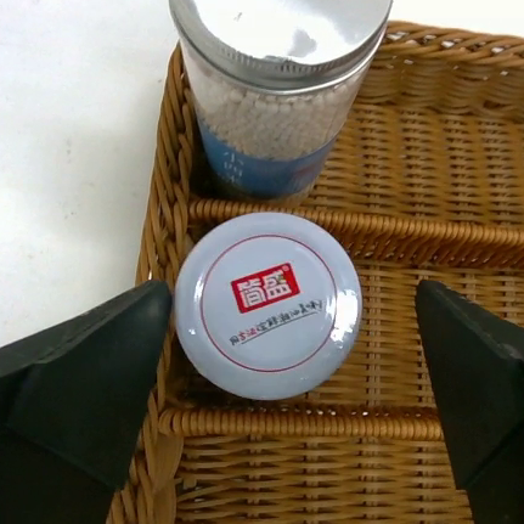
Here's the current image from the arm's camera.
<question>how far left or right do the fingers have to go to be in line with the white-lidded jar at (269, 305)
No need to be exact.</question>
<answer>Just about 7 mm left.</answer>
<question>left/right distance from the fingertips to the wicker tray at (511, 234)
No need to be exact.</question>
<answer>99 mm right or so.</answer>
<question>By how much should the gripper move forward to bring its tips level with the silver-lidded jar at (280, 50)? No need to be exact.</question>
<answer>27 mm.</answer>
<question>Find the depth of the white-lidded jar at (269, 305). No need to be exact.</question>
<answer>Estimated at 154 mm.</answer>
<question>How far forward is the wicker tray at (511, 234), measured from the fingertips along where the gripper points? No need to be exact.</question>
<answer>The wicker tray at (511, 234): 57 mm.</answer>
